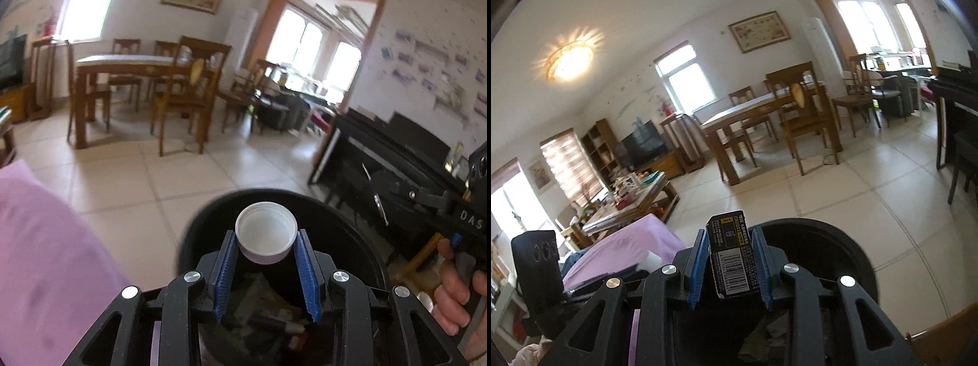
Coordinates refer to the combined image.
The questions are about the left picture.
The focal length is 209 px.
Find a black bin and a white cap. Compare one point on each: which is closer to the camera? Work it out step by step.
Black bin: pixel (350, 225), depth ≈ 29.1 cm
White cap: pixel (266, 232), depth ≈ 11.8 cm
Comparison: 11.8 < 29.1
Answer: white cap
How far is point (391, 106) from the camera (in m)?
1.578
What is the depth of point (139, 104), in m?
2.319
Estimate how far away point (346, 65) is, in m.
3.599
